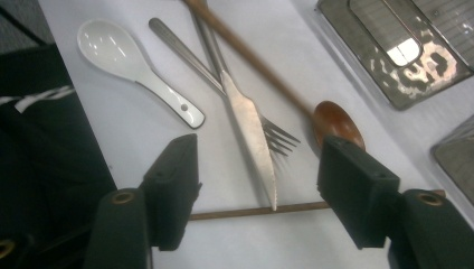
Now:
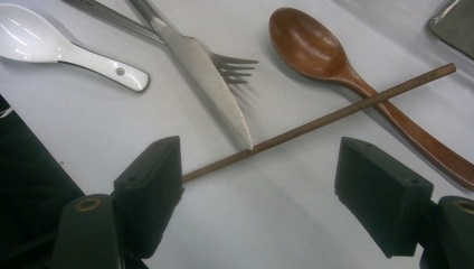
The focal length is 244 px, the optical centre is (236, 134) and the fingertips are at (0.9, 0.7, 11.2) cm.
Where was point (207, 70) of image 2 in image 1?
[256, 131]
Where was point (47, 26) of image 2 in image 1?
[135, 49]
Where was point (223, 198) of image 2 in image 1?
[237, 241]
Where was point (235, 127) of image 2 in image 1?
[266, 187]
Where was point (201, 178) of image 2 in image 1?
[225, 219]
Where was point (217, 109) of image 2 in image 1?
[255, 166]
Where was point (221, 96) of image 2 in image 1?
[262, 158]
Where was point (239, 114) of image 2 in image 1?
[272, 178]
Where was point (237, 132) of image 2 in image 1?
[266, 191]
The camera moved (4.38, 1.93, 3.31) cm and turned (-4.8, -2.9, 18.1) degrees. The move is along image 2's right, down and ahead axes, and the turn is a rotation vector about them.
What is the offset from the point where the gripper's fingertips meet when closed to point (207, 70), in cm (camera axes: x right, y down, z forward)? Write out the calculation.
Same point in image 1: (256, 131)
Lens distortion: small
Corrected for the turn = (256, 131) rotated by (4.8, 2.9, -18.1) degrees = (263, 103)
Parallax in x = 263 - 207 = 56 px
Pixels from centre = 263 - 236 = 27 px
Depth = (focal length * move right - pixels from centre * move ahead) / parallax = (244 * 4.38 - 27 * 3.31) / 56 = (1068.72 - 89.37) / 56 = 979.35 / 56 = 17.5 cm
Right of the camera = (x - centre x) * depth / focal length = (207 - 236) * 17.5 / 244 = -2.1 cm
Down from the camera = (y - centre y) * depth / focal length = (70 - 134) * 17.5 / 244 = -4.6 cm
Offset = (right, down, depth) - fingertips = (-2.1, -4.6, 17.5) - (0.9, 0.7, 11.2) = (-3.0, -5.3, 6.3) cm
Between the fingers? no
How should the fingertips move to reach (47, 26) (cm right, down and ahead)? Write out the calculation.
Same point in image 1: (135, 49)
Lens distortion: small
Corrected for the turn = (135, 49) rotated by (4.8, 2.9, -18.1) degrees = (122, 62)
Parallax in x = 122 - 47 = 75 px
Pixels from centre = 122 - 236 = -114 px
Depth = (focal length * move right - pixels from centre * move ahead) / parallax = (244 * 4.38 - (-114) * 3.31) / 75 = (1068.72 - (-377.34)) / 75 = 1446.06 / 75 = 19.3 cm
Right of the camera ≈ -15.1 cm
Down from the camera ≈ -8.7 cm
Offset = (right, down, depth) - fingertips = (-15.1, -8.7, 19.3) - (0.9, 0.7, 11.2) = (-16.0, -9.4, 8.1) cm
Between the fingers? no
